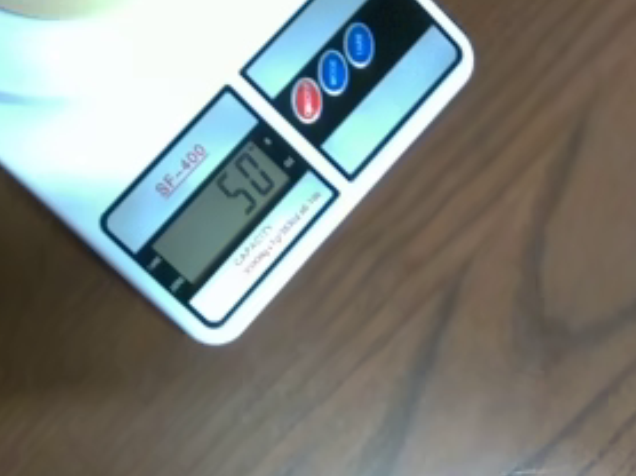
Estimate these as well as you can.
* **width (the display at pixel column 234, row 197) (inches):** 0.8
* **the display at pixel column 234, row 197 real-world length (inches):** 2.1
